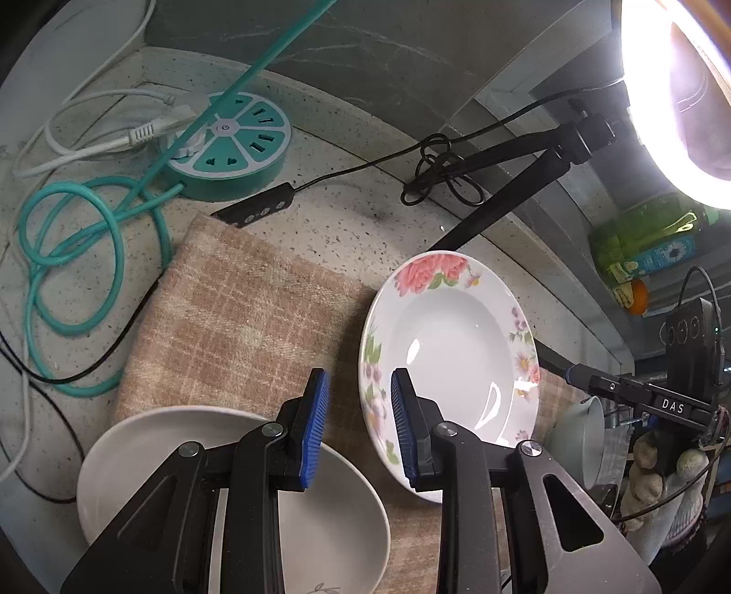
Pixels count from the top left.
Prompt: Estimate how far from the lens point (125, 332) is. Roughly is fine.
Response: 14 cm

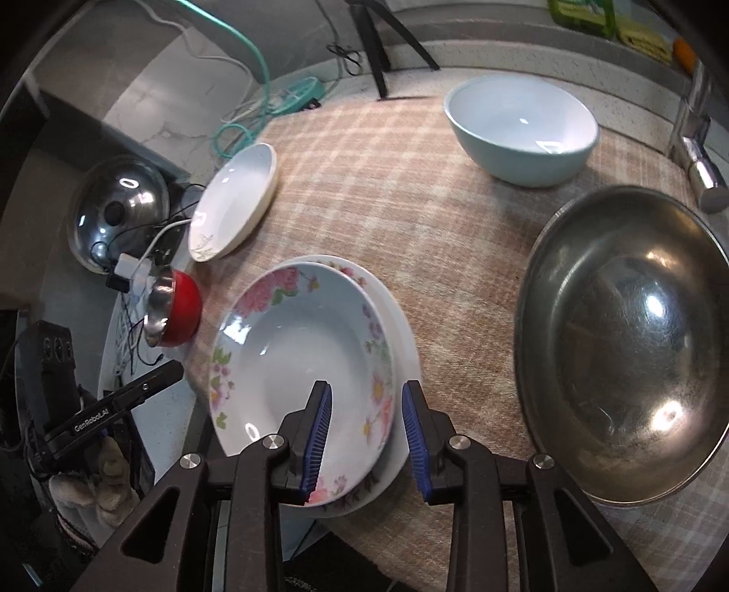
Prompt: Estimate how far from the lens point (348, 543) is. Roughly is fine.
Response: 17 cm

